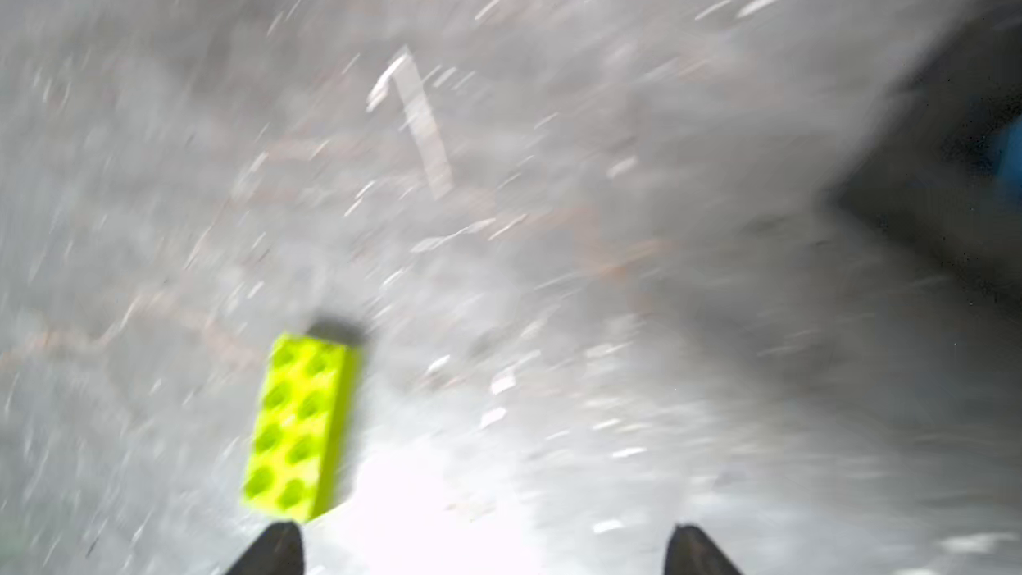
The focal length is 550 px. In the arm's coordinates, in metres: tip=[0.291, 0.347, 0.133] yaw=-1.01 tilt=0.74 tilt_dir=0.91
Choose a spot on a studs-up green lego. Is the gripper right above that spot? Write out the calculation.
Studs-up green lego: pixel (288, 485)
Spot straight below the gripper: (577, 447)
Error right in the picture ≈ -0.111 m
Error up in the picture ≈ -0.014 m
Picture right, in the arm's axes = (cos(yaw), sin(yaw)) = (cos(-1.01), sin(-1.01)) = (0.532, -0.847)
Picture up, in the arm's axes = (-sin(yaw), cos(yaw)) = (0.847, 0.532)
Move = error right * picture right + error up * picture up = -0.111 * (0.532, -0.847) + (-0.014) * (0.847, 0.532) = (-0.071, 0.087) m
New position = tip + move = (0.291, 0.347) + (-0.071, 0.087) = (0.220, 0.434) m
Length of the move = sqrt((-0.071)^2 + 0.087^2) = 0.112 m
Lined up (within 0.02 m)? 0.112 >= 0.02, so no
